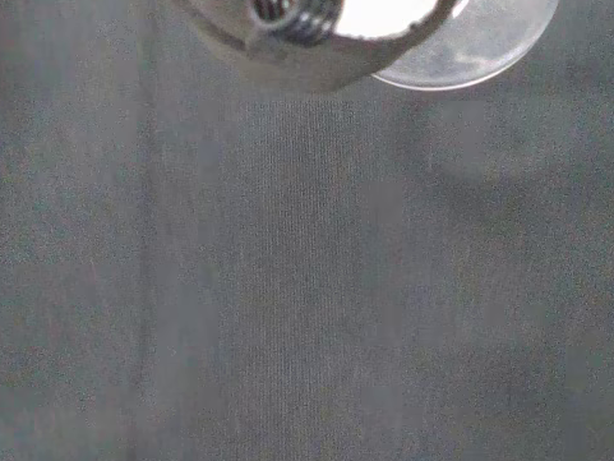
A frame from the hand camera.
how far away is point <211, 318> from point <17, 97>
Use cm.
7.8 cm.
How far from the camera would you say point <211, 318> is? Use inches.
6.5 in.
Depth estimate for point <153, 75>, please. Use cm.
19.5 cm.
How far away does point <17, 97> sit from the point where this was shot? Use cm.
19.5 cm.
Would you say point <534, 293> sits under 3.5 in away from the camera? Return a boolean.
False
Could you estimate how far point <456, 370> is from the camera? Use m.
0.157 m.
